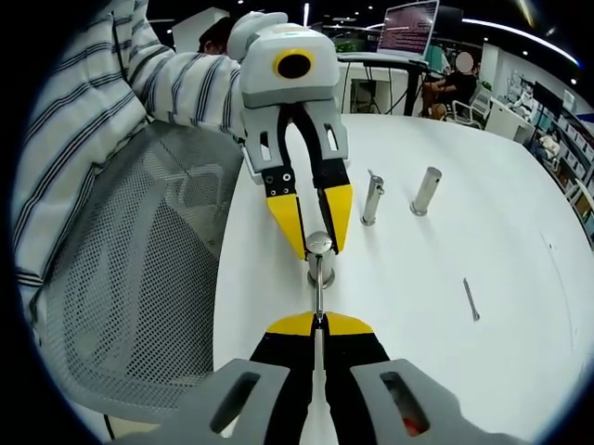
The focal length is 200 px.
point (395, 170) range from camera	290 mm.
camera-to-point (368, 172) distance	288 mm.
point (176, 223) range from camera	212 mm.
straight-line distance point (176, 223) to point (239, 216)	88 mm.
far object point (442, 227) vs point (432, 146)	Point (432, 146).
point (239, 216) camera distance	249 mm.
